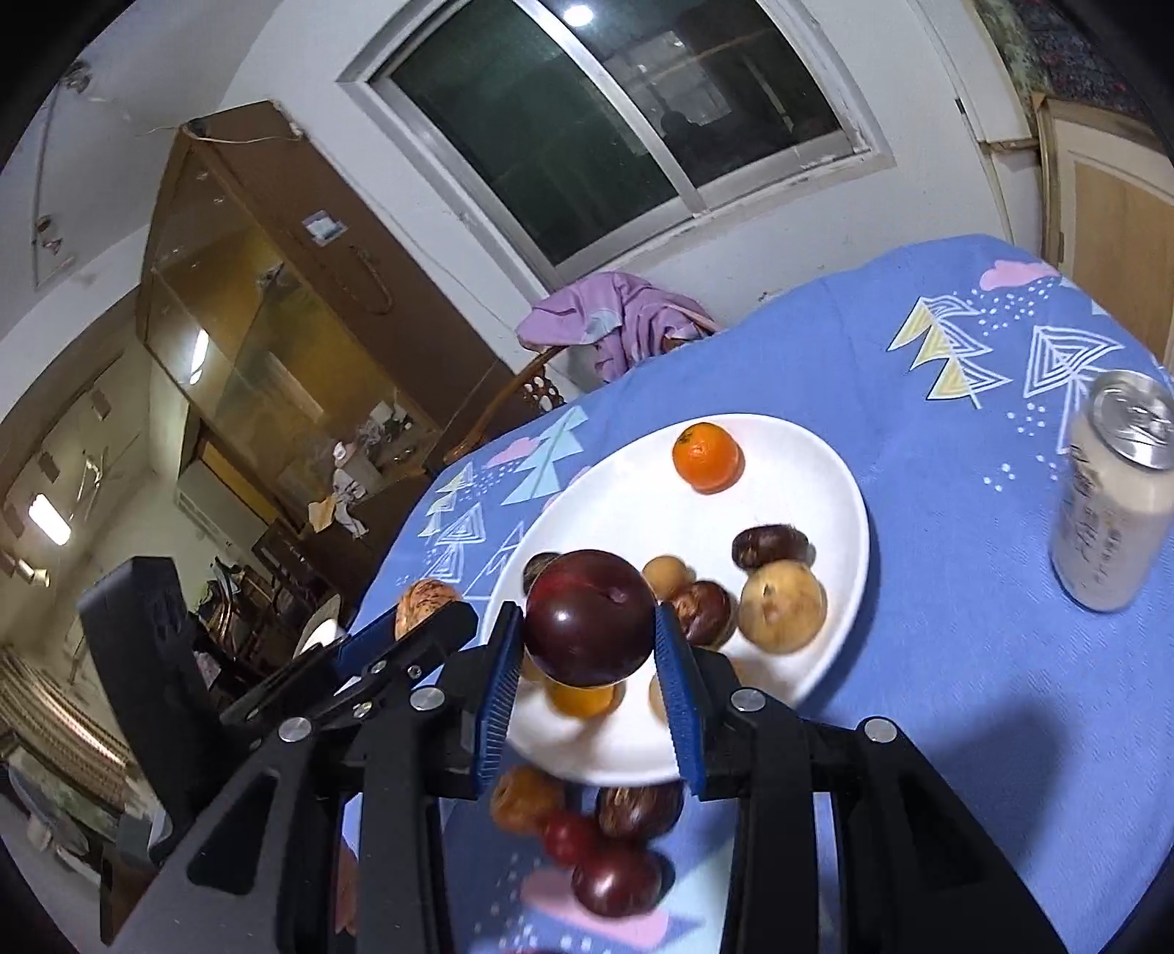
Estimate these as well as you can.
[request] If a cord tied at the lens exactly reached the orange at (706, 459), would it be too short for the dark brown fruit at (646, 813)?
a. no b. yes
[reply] a
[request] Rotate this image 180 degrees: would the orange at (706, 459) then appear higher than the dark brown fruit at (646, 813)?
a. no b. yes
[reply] a
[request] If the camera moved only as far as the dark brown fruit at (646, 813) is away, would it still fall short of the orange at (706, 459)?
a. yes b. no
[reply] a
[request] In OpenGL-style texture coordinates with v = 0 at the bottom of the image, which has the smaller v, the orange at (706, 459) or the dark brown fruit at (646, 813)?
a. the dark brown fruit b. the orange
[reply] a
